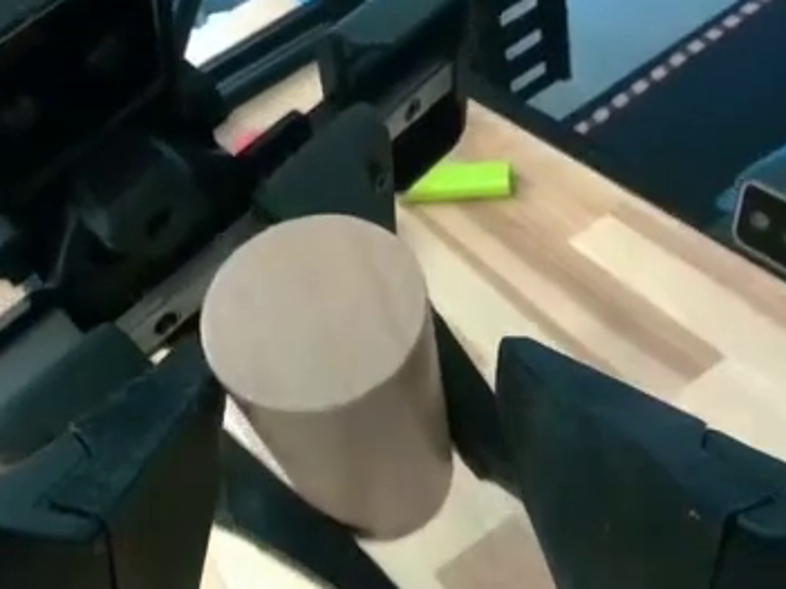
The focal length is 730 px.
Measure the gap from the fingertips to the cylinder.
(A) 23 mm
(B) 38 mm
(C) 63 mm

(A) 23 mm

